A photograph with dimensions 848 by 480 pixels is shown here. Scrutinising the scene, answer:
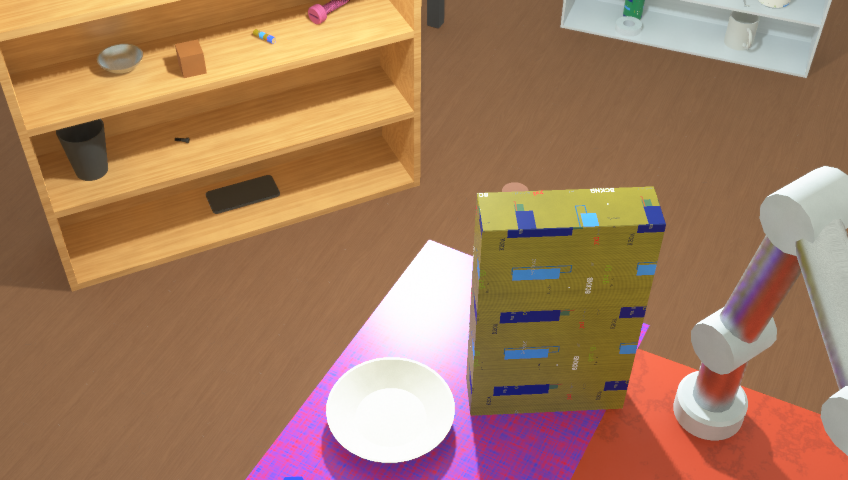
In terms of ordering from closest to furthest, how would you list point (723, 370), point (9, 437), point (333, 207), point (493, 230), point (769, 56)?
point (493, 230) → point (723, 370) → point (9, 437) → point (333, 207) → point (769, 56)

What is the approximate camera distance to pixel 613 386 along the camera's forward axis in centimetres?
121.7

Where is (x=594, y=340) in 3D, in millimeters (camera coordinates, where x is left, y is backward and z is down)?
(-187, -1155, 110)

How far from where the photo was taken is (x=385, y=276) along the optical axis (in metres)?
2.24

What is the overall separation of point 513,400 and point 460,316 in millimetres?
165

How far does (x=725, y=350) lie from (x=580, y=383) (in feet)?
0.58

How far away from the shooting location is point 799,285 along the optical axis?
7.306ft

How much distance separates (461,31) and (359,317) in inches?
41.81

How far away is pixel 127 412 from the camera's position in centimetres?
198.5

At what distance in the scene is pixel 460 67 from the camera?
9.089 feet

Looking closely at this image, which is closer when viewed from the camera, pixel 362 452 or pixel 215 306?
pixel 362 452

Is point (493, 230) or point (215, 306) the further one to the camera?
point (215, 306)

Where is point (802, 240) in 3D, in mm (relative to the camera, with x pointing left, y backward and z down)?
(-342, -949, 0)

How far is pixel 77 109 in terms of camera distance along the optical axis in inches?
76.64

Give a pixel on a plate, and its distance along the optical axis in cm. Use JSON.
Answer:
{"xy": [390, 409], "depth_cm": 124.2}

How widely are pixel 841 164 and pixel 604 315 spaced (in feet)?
5.30

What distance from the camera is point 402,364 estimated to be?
4.166 ft

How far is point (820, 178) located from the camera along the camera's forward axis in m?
0.96
